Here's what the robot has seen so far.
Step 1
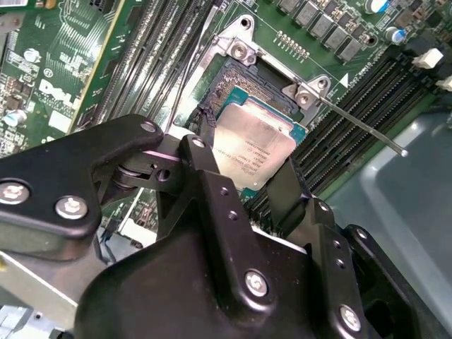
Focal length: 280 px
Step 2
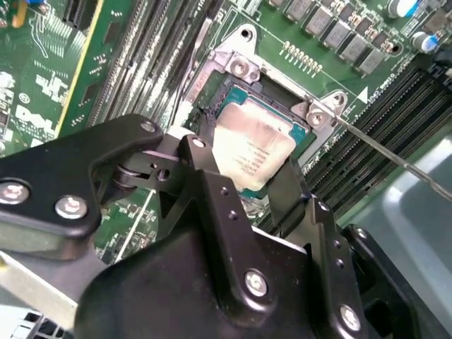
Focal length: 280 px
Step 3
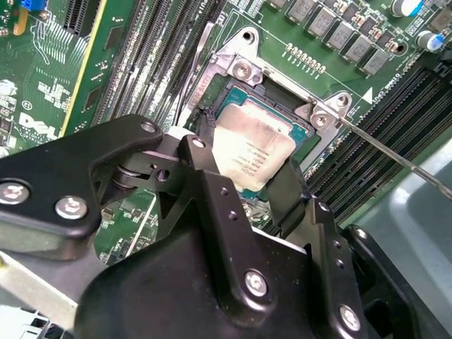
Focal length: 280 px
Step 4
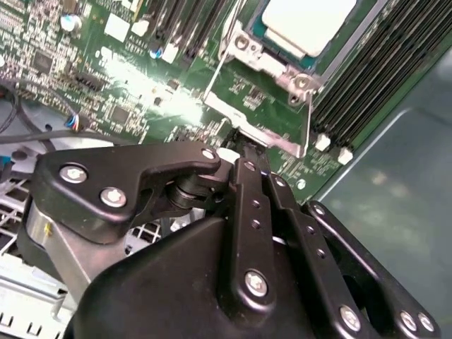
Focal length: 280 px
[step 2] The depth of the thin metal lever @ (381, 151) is 10.9 cm.
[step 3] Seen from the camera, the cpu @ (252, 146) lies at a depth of 14.6 cm.
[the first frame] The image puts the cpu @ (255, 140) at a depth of 14.7 cm.
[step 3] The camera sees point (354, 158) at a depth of 15.7 cm.
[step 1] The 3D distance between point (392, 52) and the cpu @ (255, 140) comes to 8.9 cm.
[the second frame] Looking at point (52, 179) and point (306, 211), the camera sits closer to point (52, 179).
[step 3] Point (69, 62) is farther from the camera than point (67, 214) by 7.3 cm.
